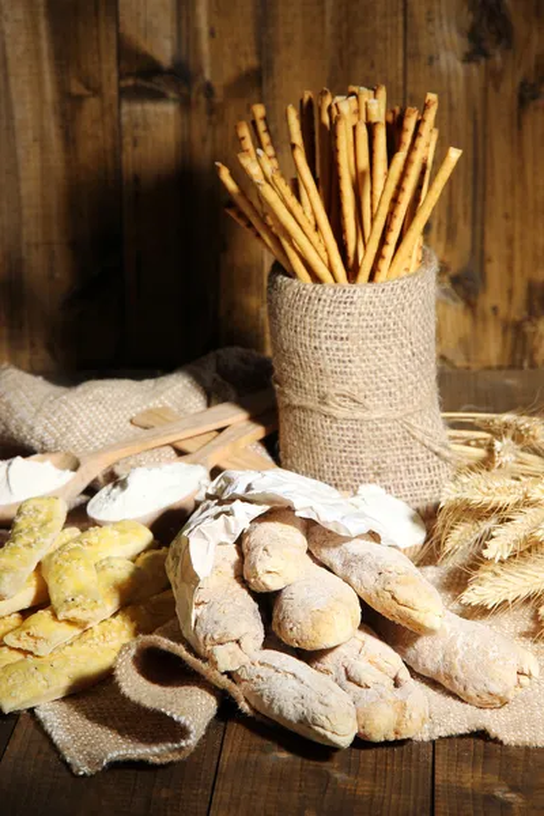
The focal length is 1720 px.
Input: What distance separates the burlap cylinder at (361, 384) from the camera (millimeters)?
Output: 1137
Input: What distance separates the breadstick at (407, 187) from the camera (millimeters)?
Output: 1097
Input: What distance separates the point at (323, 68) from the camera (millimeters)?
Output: 1373
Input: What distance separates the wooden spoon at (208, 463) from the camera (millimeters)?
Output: 1193
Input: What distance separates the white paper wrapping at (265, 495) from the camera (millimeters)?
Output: 1027
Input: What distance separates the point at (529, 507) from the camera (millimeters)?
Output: 1036
